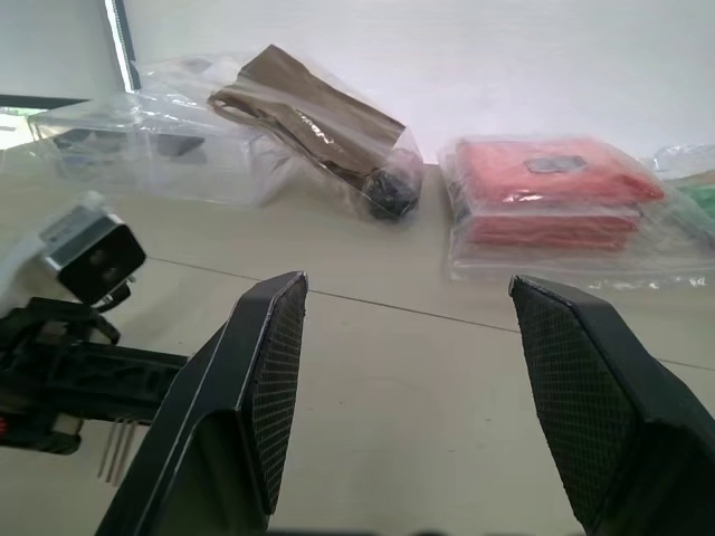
* **the point at (522, 290)-the point at (276, 202) closer to camera:** The point at (522, 290)
* **the point at (272, 161)-the point at (591, 447) closer to camera:** The point at (591, 447)
* **the point at (467, 169)-the point at (612, 495) closer to camera:** The point at (612, 495)
* **range the point at (522, 290) to the point at (276, 202):** 483 mm
